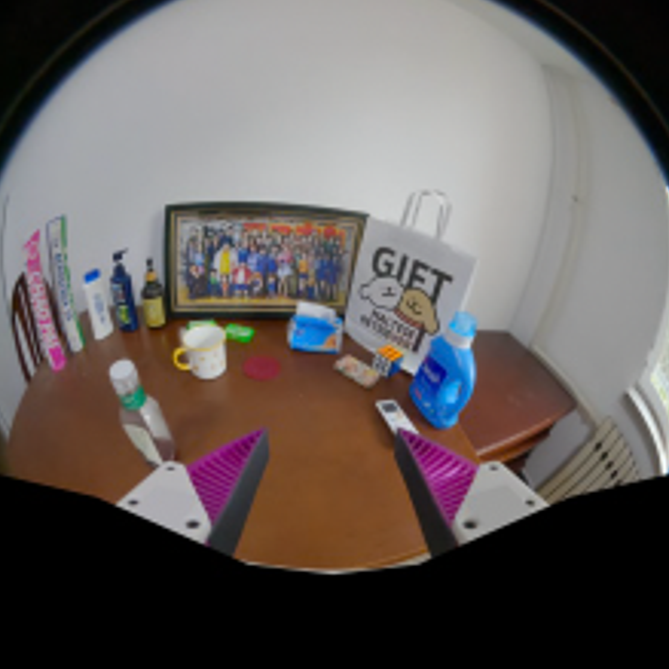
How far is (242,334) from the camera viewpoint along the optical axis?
2.208 feet

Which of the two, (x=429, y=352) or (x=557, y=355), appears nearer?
(x=429, y=352)

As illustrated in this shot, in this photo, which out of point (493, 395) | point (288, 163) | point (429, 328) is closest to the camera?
point (429, 328)

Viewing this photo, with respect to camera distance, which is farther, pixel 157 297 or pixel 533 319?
pixel 533 319

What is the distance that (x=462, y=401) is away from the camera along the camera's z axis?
18.96 inches

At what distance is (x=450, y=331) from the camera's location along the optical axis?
0.478 m

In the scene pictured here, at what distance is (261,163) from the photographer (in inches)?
24.99

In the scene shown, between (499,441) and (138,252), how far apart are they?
3.974 ft

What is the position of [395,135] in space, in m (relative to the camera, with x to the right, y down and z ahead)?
(0.196, -0.635, 0.660)

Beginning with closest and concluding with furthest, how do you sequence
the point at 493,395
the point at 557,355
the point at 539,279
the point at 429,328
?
the point at 429,328
the point at 493,395
the point at 557,355
the point at 539,279

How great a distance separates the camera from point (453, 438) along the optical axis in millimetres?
510

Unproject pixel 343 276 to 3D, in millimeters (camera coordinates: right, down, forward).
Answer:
(28, -180, 816)

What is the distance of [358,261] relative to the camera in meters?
0.687

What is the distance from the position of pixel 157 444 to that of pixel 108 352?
16.84 inches

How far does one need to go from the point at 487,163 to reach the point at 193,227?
1064mm

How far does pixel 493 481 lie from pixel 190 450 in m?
0.465

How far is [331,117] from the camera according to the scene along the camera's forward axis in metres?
0.597

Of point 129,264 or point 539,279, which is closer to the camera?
point 129,264

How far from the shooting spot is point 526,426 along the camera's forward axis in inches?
24.91

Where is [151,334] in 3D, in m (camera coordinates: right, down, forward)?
(-0.519, 0.001, 0.625)

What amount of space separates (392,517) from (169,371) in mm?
554

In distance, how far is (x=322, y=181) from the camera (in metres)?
0.709

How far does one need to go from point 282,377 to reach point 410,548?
0.448 m
